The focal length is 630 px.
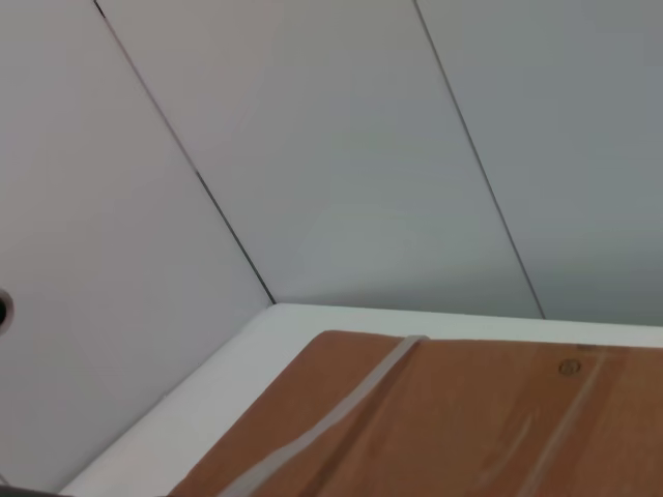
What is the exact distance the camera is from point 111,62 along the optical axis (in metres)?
0.83

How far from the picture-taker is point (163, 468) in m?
0.74

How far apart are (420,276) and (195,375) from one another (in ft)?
1.23

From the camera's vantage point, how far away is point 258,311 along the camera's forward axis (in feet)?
3.27

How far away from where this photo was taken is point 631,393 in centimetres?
28.1

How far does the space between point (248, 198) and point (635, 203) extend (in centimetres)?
51.8

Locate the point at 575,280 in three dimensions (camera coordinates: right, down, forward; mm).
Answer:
(235, 30, 628)

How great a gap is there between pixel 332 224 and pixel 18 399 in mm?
429

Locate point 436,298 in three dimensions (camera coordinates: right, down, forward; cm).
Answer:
(11.9, 5.9, 76.2)

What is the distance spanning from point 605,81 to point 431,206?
0.756ft

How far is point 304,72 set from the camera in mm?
680

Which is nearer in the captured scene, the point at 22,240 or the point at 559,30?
the point at 559,30

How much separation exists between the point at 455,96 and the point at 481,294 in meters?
0.24

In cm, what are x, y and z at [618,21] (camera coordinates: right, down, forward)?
(20.7, -16.9, 46.9)

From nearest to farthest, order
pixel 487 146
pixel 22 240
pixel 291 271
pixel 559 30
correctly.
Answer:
pixel 559 30, pixel 487 146, pixel 22 240, pixel 291 271

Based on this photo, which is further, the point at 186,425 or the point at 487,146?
the point at 186,425

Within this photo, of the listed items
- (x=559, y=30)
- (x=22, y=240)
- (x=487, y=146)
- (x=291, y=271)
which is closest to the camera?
(x=559, y=30)

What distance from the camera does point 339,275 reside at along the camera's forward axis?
0.86 meters

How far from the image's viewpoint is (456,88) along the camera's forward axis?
1.927 ft

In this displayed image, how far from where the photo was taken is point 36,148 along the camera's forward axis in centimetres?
77.1

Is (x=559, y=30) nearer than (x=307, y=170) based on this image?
Yes

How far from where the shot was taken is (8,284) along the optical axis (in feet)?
2.44

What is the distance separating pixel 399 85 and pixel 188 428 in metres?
0.49
